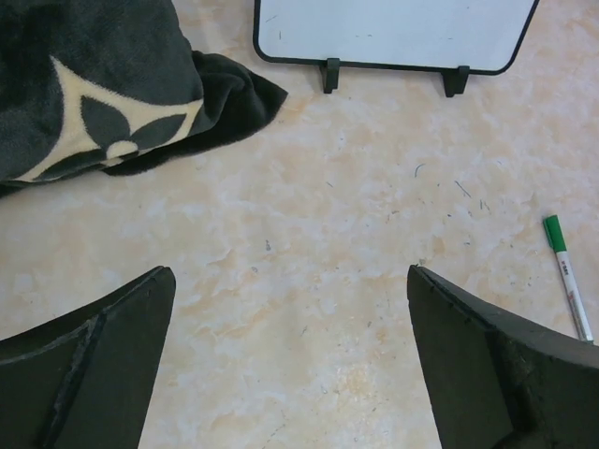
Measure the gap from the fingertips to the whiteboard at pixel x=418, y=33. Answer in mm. Distance is 375 mm.
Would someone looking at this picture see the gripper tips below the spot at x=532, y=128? Yes.
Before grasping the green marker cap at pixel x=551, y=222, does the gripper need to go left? no
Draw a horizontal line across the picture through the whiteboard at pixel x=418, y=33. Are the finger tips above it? No.
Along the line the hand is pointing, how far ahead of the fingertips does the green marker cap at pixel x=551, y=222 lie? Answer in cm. Looks like 20.6 cm.
